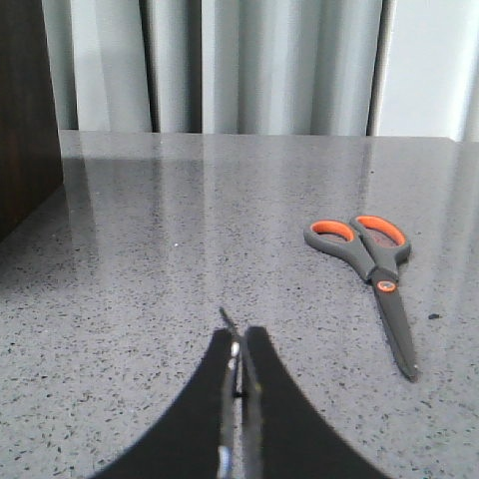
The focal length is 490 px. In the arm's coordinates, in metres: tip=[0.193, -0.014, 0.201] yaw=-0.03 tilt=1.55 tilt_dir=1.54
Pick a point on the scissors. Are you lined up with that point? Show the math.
Scissors: pixel (369, 243)
Going straight down, the gripper lands: below the image
Error right in the image ≈ 0.095 m
Error up in the image ≈ 0.241 m
Image right, in the arm's axes = (cos(yaw), sin(yaw)) = (cos(-0.03), sin(-0.03)) = (1.000, -0.030)
Image up, in the arm's axes = (-sin(yaw), cos(yaw)) = (0.030, 1.000)
Move = error right · image right + error up · image up = 0.095 · (1.000, -0.030) + 0.241 · (0.030, 1.000) = (0.102, 0.238) m
Goal = tip + move = (0.193, -0.014) + (0.102, 0.238) = (0.295, 0.224) m
Length of the move = √(0.102² + 0.238²) = 0.259 m
Lined up (within 0.02 m)? 0.259 ≥ 0.02, so no
